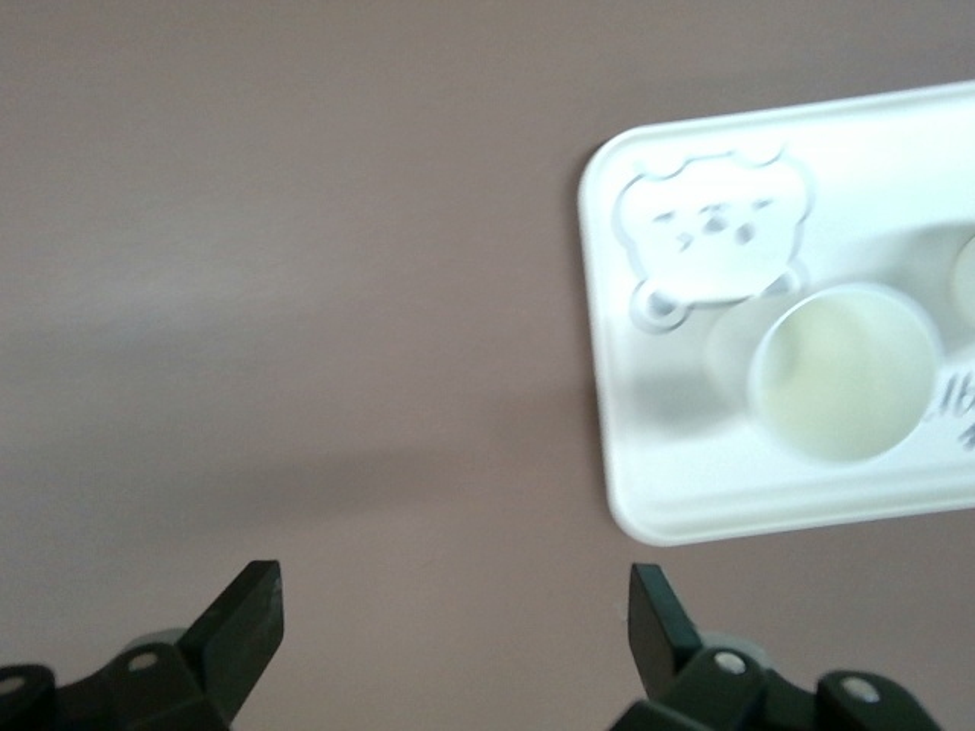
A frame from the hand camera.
In photo terms, if a rope tied to the cup is pulled rightwards, does the cup move away from the centre or toward the centre?
Away from the centre

Shifting the gripper to the camera's left: is that moving closer to the cup?
No

Which side of the frame should the arm head for if it wants to avoid the tray @ (709,213): left or right?
Left

